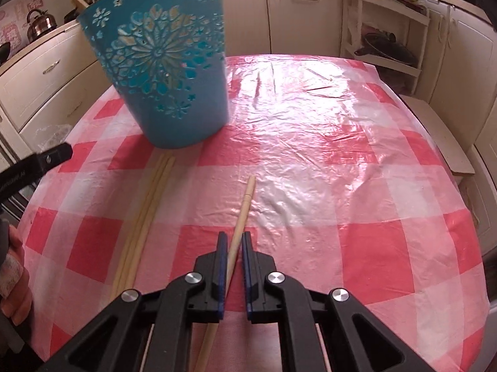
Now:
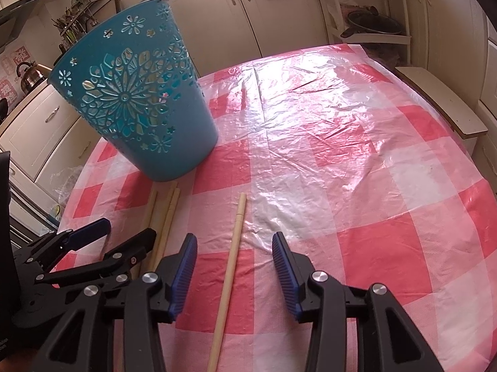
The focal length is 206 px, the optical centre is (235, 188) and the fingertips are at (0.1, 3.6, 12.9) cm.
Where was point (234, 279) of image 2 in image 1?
[236, 255]
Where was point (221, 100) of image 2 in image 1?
[234, 84]
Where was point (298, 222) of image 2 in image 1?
[303, 209]
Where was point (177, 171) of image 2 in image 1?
[183, 141]
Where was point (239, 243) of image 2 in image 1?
[245, 221]
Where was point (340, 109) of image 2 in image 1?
[349, 118]
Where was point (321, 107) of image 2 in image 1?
[332, 112]
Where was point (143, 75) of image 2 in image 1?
[183, 36]
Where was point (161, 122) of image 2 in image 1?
[184, 87]
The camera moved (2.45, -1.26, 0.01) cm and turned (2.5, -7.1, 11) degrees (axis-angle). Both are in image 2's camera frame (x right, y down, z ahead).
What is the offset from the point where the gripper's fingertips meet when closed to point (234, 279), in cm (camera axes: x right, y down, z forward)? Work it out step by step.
In image 1: (236, 255)
Lens distortion: small
Without the rotation = (236, 255) rotated by (-2.5, 7.1, -11) degrees = (276, 262)
Disparity in x = 276 - 234 = 42 px
Pixels from centre = 276 - 235 = 41 px
Depth = (focal length * move right - pixels from centre * move ahead) / disparity = (206 * 2.45 - 41 * 0.01) / 42 = (504.7 - 0.41) / 42 = 504.29 / 42 = 12.0 cm
Right of the camera: about -0.1 cm
Down from the camera: about 5.7 cm
Offset = (right, down, depth) - fingertips = (-0.1, 5.7, 12.0) - (0.1, 3.6, 12.9) = (-0.2, 2.1, -0.9) cm
Between the fingers? maybe
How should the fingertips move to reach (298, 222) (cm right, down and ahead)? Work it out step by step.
In image 1: (303, 209)
Lens distortion: small
Without the rotation = (303, 209) rotated by (-2.5, 7.1, -11) degrees = (337, 203)
Disparity in x = 337 - 298 = 39 px
Pixels from centre = 337 - 235 = 102 px
Depth = (focal length * move right - pixels from centre * move ahead) / disparity = (206 * 2.45 - 102 * 0.01) / 39 = (504.7 - 1.02) / 39 = 503.68 / 39 = 12.9 cm
Right of the camera: about 4.1 cm
Down from the camera: about 2.2 cm
Offset = (right, down, depth) - fingertips = (4.1, 2.2, 12.9) - (0.1, 3.6, 12.9) = (4.0, -1.4, 0.0) cm
Between the fingers? maybe
